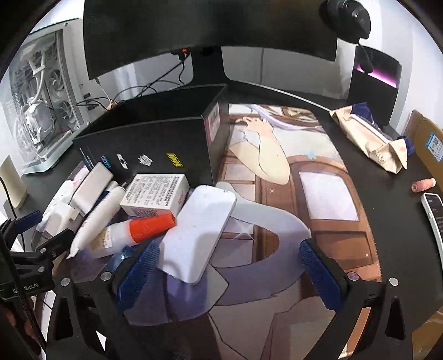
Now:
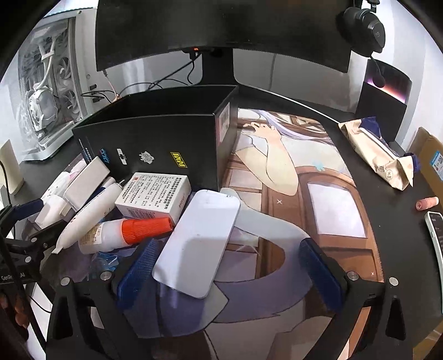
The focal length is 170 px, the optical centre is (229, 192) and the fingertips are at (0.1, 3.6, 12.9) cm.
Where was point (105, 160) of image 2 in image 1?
[106, 165]
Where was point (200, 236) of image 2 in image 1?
[199, 228]
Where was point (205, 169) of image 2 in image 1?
[200, 167]
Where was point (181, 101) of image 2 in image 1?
[173, 104]
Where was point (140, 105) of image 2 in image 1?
[135, 110]
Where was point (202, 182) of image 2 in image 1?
[199, 178]
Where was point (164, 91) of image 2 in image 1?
[156, 95]
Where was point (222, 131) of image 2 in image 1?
[213, 130]
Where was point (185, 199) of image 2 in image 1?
[184, 196]
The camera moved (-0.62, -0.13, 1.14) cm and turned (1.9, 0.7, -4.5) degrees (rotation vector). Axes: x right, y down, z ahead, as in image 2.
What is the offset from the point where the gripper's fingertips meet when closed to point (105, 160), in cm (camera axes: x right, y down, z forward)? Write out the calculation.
Match in image 1: (106, 165)
Lens distortion: too large to triangulate
Depth ≈ 15.3 cm
Right of the camera ≈ -14.1 cm
Down from the camera ≈ -3.7 cm
From the fingertips = (right, down, depth) - fingertips = (-14.1, -3.7, 15.3) - (0.1, 3.6, 12.9) = (-14.2, -7.3, 2.4) cm
Between the fingers? no
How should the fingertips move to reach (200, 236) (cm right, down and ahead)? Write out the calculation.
Match in image 1: (199, 228)
Lens distortion: small
With the camera's turn undone = (199, 228) rotated by (-1.9, -0.7, 4.5) degrees = (194, 231)
Disparity in x = 194 - 200 = -6 px, too small to triangulate
Depth ≈ 11.4 cm
Right of the camera = (x - centre x) × depth / focal length = (200 - 229) × 11.4 / 170 = -1.9 cm
Down from the camera = (y - centre y) × depth / focal length = (236 - 192) × 11.4 / 170 = 3.0 cm
From the fingertips = (right, down, depth) - fingertips = (-1.9, 3.0, 11.4) - (0.1, 3.6, 12.9) = (-2.0, -0.6, -1.5) cm
Between the fingers? maybe
